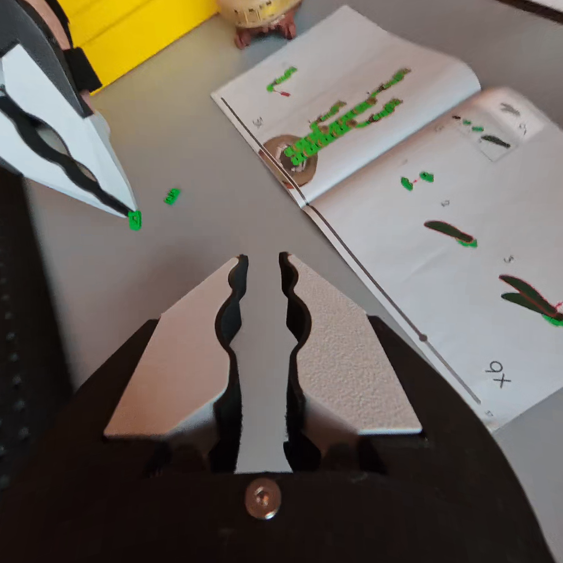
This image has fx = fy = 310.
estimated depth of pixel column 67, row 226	318 mm.
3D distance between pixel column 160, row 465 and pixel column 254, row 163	274 mm.
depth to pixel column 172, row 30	392 mm.
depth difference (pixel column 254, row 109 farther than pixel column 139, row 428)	253 mm.
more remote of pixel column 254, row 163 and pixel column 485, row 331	Pixel column 254, row 163.
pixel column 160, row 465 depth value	61 mm.
